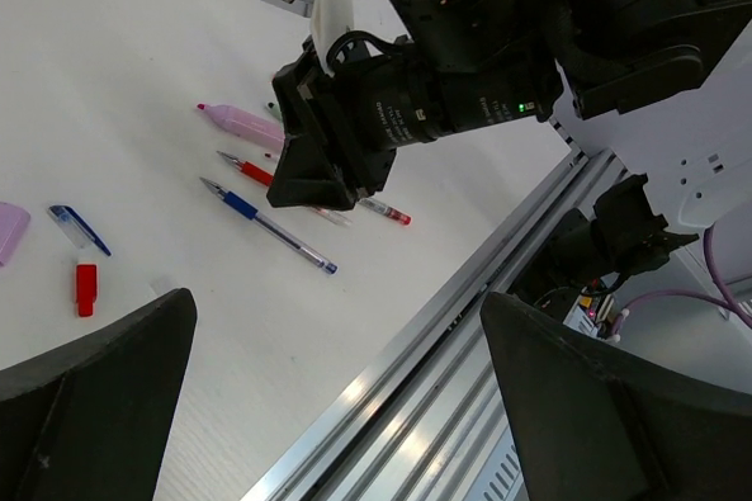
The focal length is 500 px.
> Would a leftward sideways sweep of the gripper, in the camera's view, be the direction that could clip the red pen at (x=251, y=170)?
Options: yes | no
yes
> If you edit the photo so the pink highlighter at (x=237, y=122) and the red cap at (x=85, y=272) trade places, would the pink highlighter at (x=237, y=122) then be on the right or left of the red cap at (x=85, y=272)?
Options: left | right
left
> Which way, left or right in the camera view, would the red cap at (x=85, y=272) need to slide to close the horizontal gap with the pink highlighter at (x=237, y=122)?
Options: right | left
right
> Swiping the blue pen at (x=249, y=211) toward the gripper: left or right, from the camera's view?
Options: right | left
right
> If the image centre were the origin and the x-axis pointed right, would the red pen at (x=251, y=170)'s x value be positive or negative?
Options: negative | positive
negative
